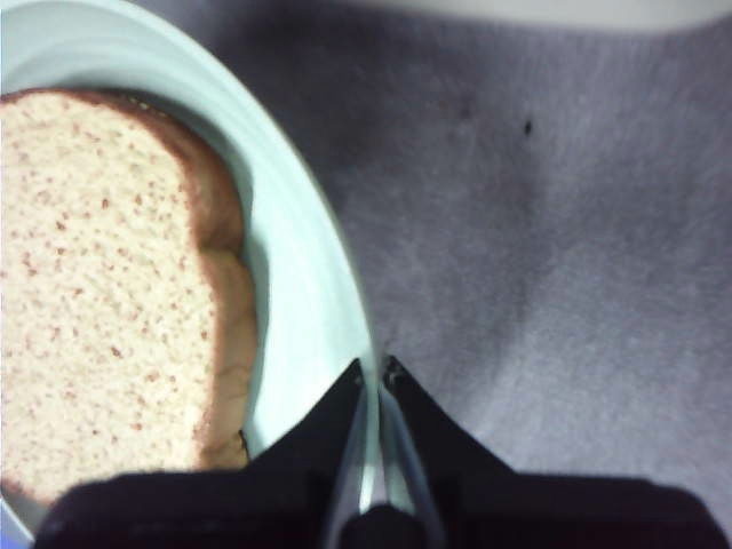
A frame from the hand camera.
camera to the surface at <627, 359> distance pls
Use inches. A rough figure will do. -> Approximately 7 in.
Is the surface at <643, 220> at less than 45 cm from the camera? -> yep
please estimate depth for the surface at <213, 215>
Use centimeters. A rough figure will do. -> Close to 15 cm.
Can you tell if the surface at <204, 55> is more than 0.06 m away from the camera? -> yep
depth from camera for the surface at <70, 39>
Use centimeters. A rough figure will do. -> Its depth is about 15 cm.
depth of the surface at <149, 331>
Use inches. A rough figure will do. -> 6 in or so.
